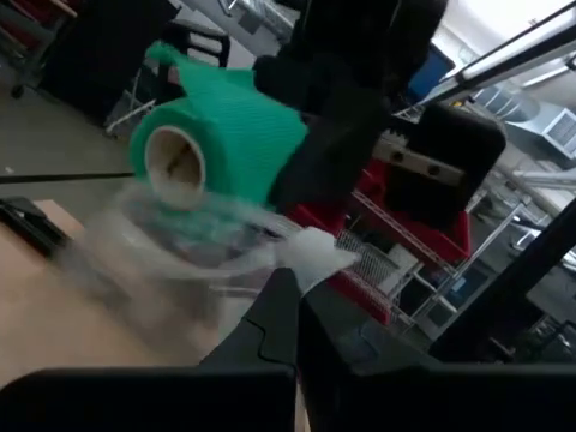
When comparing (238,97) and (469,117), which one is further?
(469,117)

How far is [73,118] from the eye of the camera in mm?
4209

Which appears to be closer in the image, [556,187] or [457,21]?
[457,21]

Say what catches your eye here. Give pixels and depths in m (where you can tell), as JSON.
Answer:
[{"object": "roll", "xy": [221, 120], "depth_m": 0.128}, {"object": "bag", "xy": [311, 251]}]

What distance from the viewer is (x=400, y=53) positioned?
0.206m

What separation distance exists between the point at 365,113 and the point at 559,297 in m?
5.396

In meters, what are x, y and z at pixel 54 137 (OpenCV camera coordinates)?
(-2.114, -0.711, 3.354)

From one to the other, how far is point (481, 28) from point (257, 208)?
403.4 cm

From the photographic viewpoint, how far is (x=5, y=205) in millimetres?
649

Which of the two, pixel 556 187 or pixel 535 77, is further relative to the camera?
pixel 556 187

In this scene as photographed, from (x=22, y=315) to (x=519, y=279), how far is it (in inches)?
28.69

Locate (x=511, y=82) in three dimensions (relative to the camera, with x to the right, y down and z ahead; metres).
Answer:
(2.053, -1.232, 3.726)

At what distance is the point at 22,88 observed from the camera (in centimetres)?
350.7

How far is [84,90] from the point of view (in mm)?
4137

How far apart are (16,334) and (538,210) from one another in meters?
4.595

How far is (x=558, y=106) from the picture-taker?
11.778 feet

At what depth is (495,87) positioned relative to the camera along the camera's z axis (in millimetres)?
3713

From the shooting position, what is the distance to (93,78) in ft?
13.554
